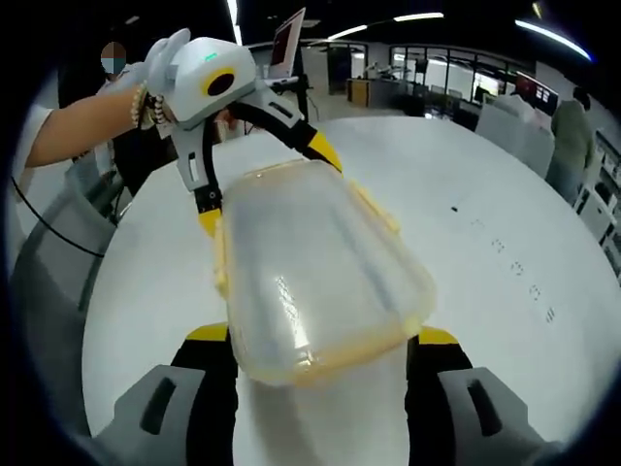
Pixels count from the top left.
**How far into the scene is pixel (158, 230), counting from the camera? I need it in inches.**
It's 10.1 in away.

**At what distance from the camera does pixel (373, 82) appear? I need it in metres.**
That's 3.749 m.

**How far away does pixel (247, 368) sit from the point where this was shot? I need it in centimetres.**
The camera is 7.5 cm from pixel (247, 368).

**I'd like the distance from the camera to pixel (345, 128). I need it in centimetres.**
Its depth is about 51.0 cm.

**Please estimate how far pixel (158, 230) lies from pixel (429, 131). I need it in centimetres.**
Estimated: 74.9 cm.

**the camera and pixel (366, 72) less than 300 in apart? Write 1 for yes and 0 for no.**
1

